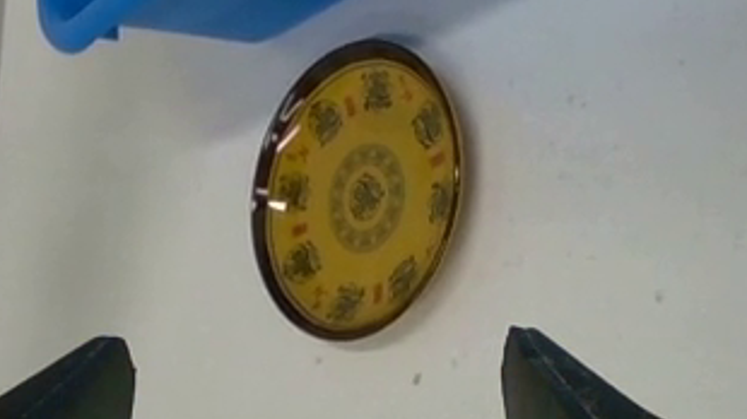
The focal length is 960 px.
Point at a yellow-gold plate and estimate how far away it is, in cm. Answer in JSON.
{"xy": [357, 179], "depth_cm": 48.7}
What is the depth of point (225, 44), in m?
0.599
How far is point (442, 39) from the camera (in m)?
0.460
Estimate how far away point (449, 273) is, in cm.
44.0
